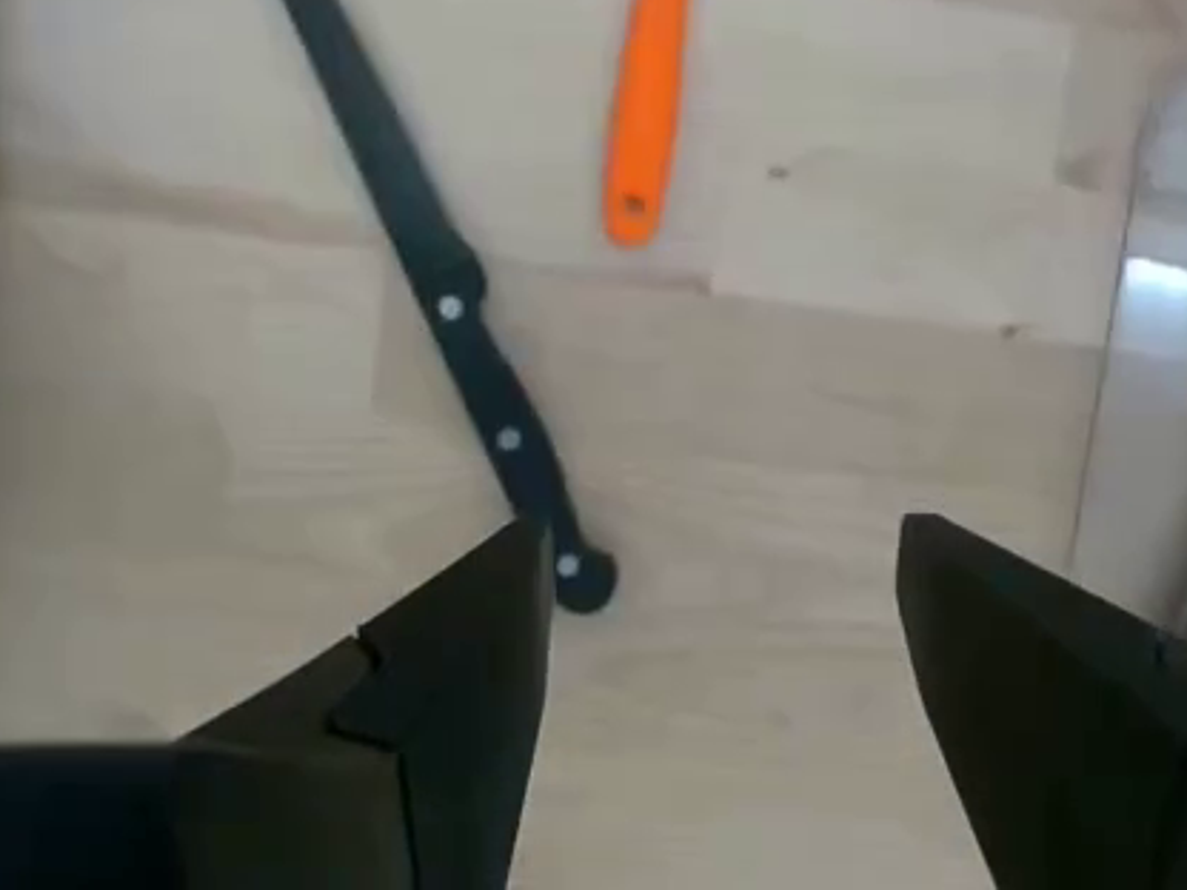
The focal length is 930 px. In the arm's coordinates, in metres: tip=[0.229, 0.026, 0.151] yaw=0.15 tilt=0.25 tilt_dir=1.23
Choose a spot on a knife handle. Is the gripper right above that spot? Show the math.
Knife handle: at (460, 352)
Where the gripper would land: (603, 379)
Offset right in the picture ≈ -0.040 m
Offset up in the picture ≈ 0.009 m
Picture right, in the arm's axes = (cos(yaw), sin(yaw)) = (cos(0.15), sin(0.15)) = (0.989, 0.149)
Picture up, in the arm's axes = (-sin(yaw), cos(yaw)) = (-0.149, 0.989)
Move = offset right * picture right + offset up * picture up = -0.040 * (0.989, 0.149) + 0.009 * (-0.149, 0.989) = (-0.041, 0.003) m
New position = tip + move = (0.229, 0.026) + (-0.041, 0.003) = (0.188, 0.029) m
Length of the move = sqrt((-0.041)^2 + 0.003^2) = 0.041 m
Lined up (within 0.02 m)? 0.041 >= 0.02, so no
